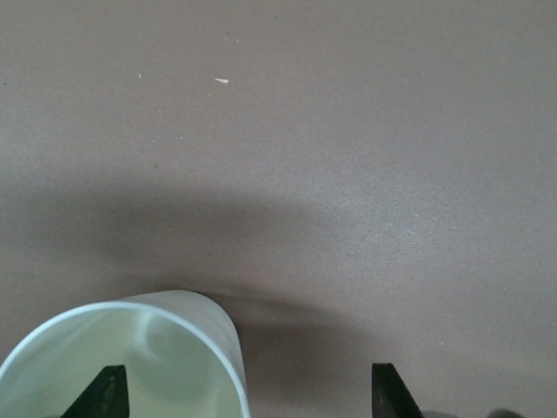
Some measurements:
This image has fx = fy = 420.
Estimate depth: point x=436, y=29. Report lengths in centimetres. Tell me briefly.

Around 19.6 cm.

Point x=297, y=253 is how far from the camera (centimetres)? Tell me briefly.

Roughly 19.3 cm.

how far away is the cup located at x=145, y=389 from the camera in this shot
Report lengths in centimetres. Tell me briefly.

Estimated at 19.1 cm.

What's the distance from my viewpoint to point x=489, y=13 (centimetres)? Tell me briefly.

About 19.7 cm from the camera.

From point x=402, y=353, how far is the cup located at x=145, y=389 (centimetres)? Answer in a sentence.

I get 12.1 cm.

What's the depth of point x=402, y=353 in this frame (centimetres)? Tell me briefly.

Roughly 19.2 cm.

